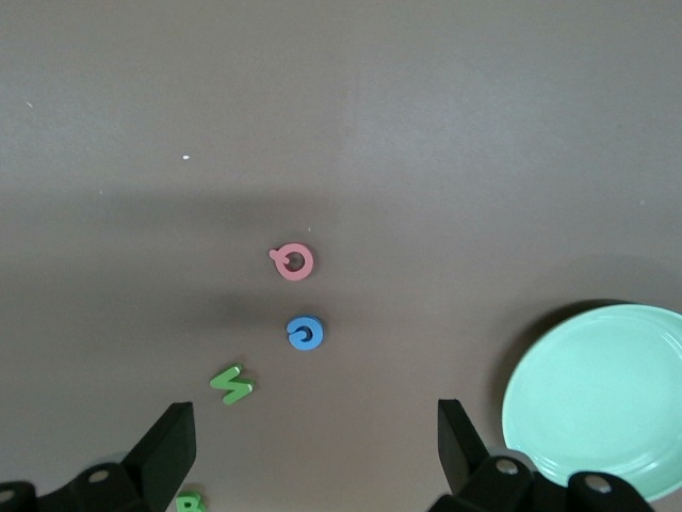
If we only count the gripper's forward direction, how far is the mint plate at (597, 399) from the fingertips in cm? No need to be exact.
About 21cm along the axis.
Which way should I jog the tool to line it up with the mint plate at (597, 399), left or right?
Right for the mint plate at (597, 399).
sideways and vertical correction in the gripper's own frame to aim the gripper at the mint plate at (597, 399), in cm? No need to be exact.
Move the gripper 25cm to the right and 10cm down.
